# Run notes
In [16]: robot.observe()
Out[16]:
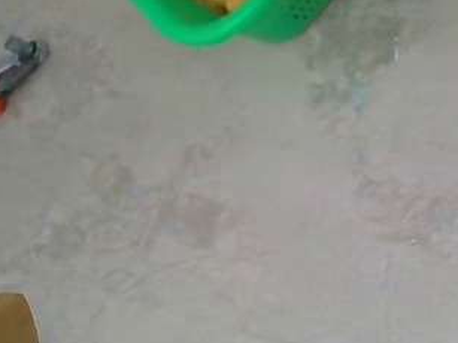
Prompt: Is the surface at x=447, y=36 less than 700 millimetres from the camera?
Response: yep

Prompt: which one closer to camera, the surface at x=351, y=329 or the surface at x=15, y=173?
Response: surface at x=351, y=329

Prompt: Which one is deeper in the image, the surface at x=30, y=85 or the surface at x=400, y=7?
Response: surface at x=30, y=85

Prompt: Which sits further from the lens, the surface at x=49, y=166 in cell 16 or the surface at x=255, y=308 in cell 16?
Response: surface at x=49, y=166 in cell 16

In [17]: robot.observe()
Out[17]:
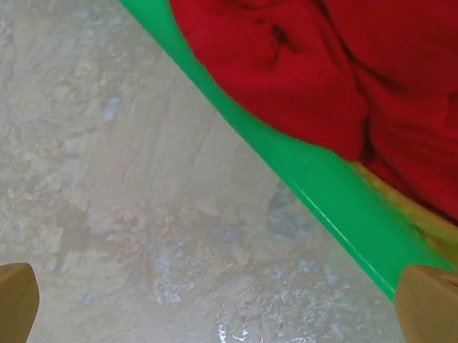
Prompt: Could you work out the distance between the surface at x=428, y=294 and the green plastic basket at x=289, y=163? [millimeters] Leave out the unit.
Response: 46

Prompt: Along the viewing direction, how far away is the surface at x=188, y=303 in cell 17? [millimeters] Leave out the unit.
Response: 217

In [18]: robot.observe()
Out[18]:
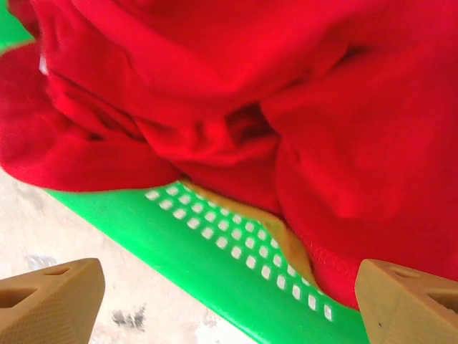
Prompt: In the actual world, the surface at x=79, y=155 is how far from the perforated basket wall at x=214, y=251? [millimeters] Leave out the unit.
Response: 65

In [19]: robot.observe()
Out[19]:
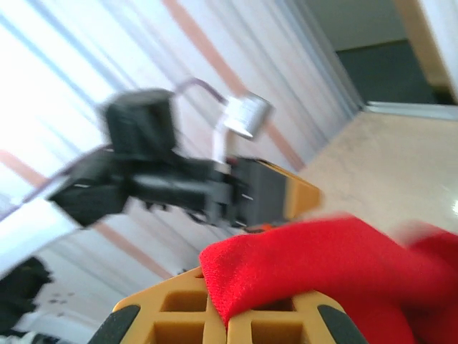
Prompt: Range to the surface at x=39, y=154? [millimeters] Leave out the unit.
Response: 666

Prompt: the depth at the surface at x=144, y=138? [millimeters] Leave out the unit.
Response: 273

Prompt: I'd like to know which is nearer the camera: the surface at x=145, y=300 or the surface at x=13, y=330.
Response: surface at x=145, y=300

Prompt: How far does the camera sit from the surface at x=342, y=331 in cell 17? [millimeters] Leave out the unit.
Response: 207

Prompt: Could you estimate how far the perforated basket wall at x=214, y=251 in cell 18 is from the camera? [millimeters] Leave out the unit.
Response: 116

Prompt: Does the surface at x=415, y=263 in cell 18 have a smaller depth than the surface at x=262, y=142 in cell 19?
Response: yep

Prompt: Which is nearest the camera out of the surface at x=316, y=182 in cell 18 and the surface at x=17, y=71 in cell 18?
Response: surface at x=316, y=182 in cell 18

